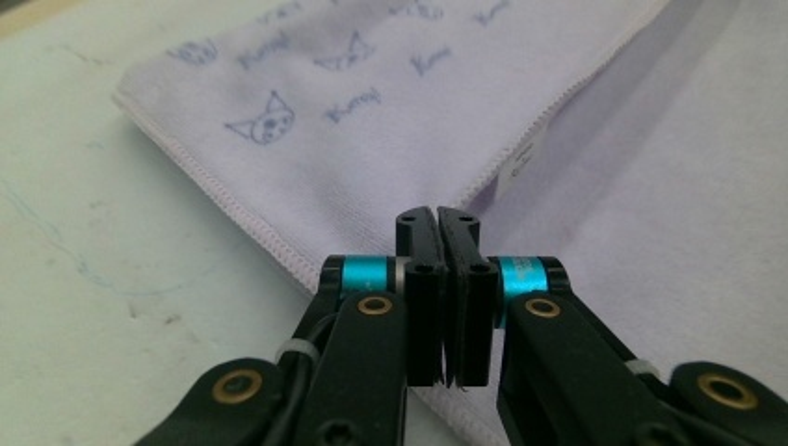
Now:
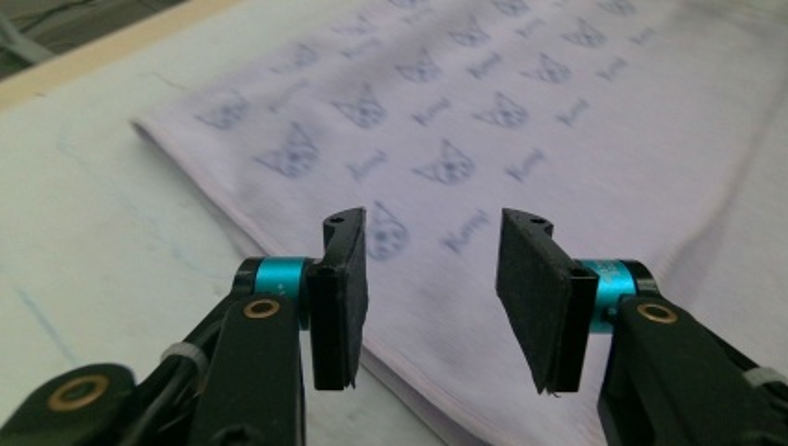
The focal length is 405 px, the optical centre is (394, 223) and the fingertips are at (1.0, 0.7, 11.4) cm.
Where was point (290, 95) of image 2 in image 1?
[268, 50]
